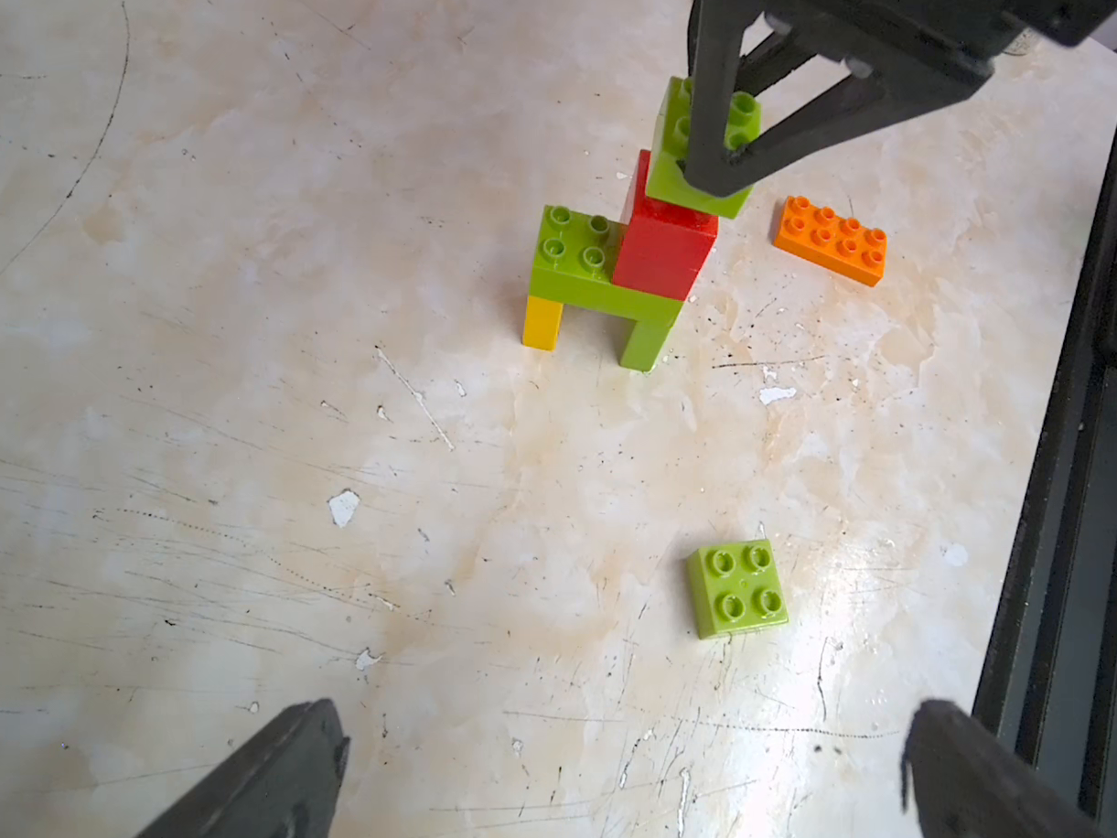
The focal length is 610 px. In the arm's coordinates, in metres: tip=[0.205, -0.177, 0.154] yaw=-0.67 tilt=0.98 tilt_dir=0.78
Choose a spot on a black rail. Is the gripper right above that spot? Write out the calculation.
Black rail: pixel (1058, 531)
Going straight down, the gripper lands at: (541, 746)
Error right in the image ~ 0.255 m
Error up in the image ~ 0.090 m
Image right, in the arm's axes = (cos(yaw), sin(yaw)) = (cos(-0.67), sin(-0.67)) = (0.784, -0.621)
Image up, in the arm's axes = (-sin(yaw), cos(yaw)) = (0.621, 0.784)
Move = error right * image right + error up * image up = 0.255 * (0.784, -0.621) + 0.090 * (0.621, 0.784) = (0.256, -0.088) m
Goal = tip + move = (0.205, -0.177) + (0.256, -0.088) = (0.461, -0.265) m
Distance to move = sqrt(0.256**2 + (-0.088)**2) = 0.271 m
Lined up (within 0.02 m)? 0.271 >= 0.02, so no
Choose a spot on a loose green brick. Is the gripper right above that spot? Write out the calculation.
Loose green brick: pixel (738, 589)
Going straight down, the gripper lands at: (541, 746)
Error right in the image ~ 0.074 m
Error up in the image ~ 0.051 m
Image right, in the arm's axes = (cos(yaw), sin(yaw)) = (cos(-0.67), sin(-0.67)) = (0.784, -0.621)
Image up, in the arm's axes = (-sin(yaw), cos(yaw)) = (0.621, 0.784)
Move = error right * image right + error up * image up = 0.074 * (0.784, -0.621) + 0.051 * (0.621, 0.784) = (0.090, -0.006) m
Goal = tip + move = (0.205, -0.177) + (0.090, -0.006) = (0.295, -0.183) m
Distance to move = sqrt(0.090**2 + (-0.006)**2) = 0.090 m
Lined up (within 0.02 m)? 0.090 >= 0.02, so no
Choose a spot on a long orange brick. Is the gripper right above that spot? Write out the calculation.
Long orange brick: pixel (831, 239)
Going straight down, the gripper lands at: (541, 746)
Error right in the image ~ 0.148 m
Error up in the image ~ 0.236 m
Image right, in the arm's axes = (cos(yaw), sin(yaw)) = (cos(-0.67), sin(-0.67)) = (0.784, -0.621)
Image up, in the arm's axes = (-sin(yaw), cos(yaw)) = (0.621, 0.784)
Move = error right * image right + error up * image up = 0.148 * (0.784, -0.621) + 0.236 * (0.621, 0.784) = (0.263, 0.093) m
Goal = tip + move = (0.205, -0.177) + (0.263, 0.093) = (0.468, -0.084) m
Distance to move = sqrt(0.263**2 + 0.093**2) = 0.279 m
Lined up (within 0.02 m)? 0.279 >= 0.02, so no
